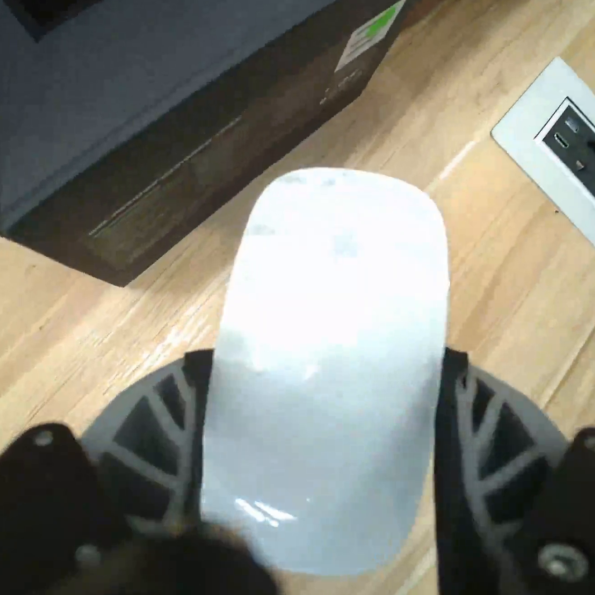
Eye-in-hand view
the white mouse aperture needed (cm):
5.6
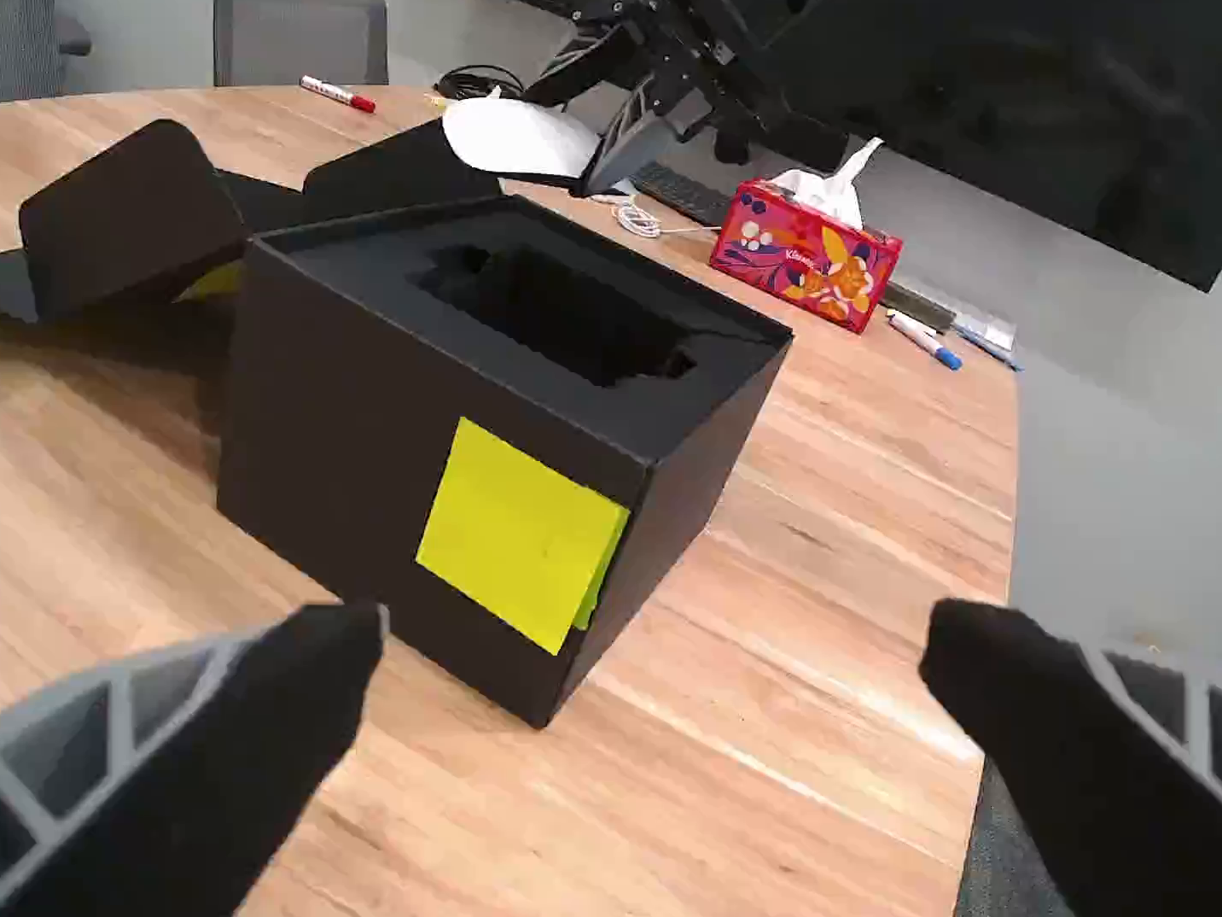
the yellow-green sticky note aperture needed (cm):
8.3
